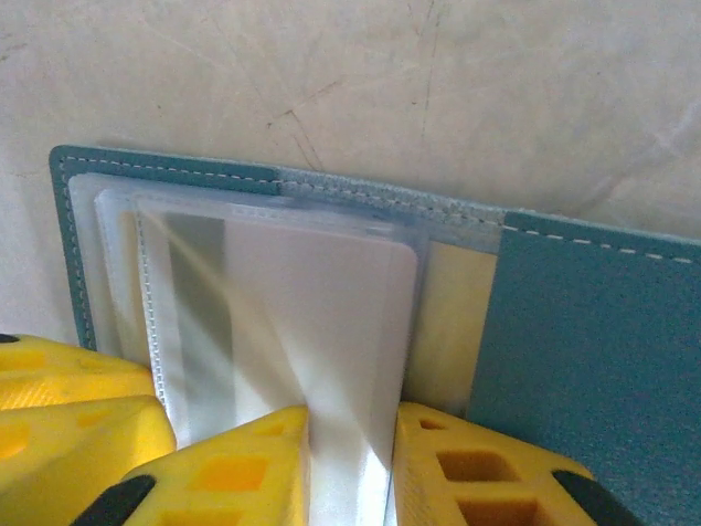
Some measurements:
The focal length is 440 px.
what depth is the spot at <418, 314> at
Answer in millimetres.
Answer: That's 83 mm.
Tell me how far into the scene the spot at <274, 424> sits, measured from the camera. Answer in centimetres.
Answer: Around 8.0 cm.
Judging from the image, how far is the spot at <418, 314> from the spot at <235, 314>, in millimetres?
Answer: That's roughly 38 mm.
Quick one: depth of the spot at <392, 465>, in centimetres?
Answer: I'd say 8.9 cm.
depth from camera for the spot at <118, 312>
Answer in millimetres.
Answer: Maybe 104 mm.
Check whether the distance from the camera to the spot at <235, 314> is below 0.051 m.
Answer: No
